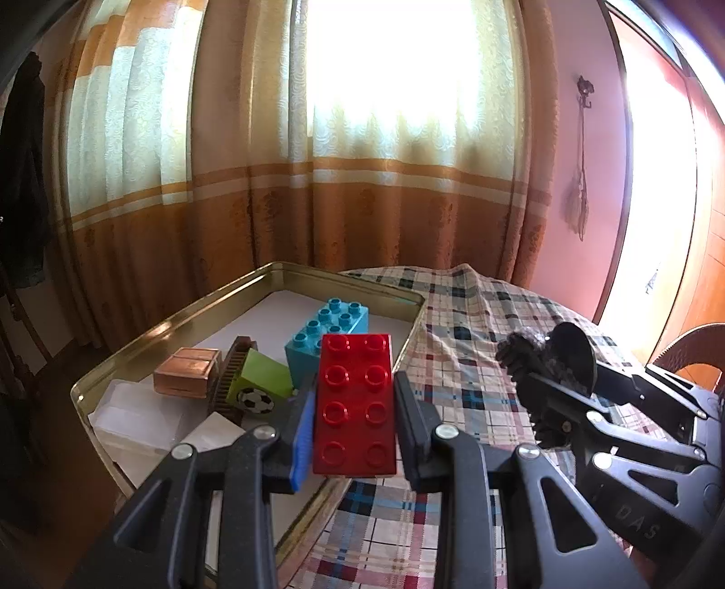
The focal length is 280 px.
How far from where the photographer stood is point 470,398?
0.223 m

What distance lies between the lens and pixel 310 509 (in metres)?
0.092

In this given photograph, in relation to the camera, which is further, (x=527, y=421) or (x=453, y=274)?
(x=453, y=274)

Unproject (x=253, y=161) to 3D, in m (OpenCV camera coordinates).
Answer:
(-0.262, -0.388, 0.612)

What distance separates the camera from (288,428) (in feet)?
0.264

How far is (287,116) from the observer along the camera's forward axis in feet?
1.833

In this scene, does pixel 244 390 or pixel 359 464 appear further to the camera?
pixel 244 390

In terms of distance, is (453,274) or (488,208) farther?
(488,208)

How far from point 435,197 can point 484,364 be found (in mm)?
483

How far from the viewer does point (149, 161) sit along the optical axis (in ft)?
2.019

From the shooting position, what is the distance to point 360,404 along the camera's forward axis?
0.102 meters

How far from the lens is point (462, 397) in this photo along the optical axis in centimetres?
22.5

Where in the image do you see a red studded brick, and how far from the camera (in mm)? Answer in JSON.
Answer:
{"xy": [355, 403], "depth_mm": 102}

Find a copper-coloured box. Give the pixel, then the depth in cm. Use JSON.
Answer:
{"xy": [186, 371], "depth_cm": 16.4}

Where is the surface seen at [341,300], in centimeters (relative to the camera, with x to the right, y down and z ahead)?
(-1.5, -1.1, 32.4)

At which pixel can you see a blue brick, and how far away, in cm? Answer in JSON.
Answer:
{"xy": [306, 356], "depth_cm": 16.1}

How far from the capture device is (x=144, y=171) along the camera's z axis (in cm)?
62.5

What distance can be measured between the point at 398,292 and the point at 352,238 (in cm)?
45.7

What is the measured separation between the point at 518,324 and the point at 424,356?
15.9 cm

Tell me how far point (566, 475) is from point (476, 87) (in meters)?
0.823

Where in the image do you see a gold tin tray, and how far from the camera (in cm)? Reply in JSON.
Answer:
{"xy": [181, 312], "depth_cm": 22.1}
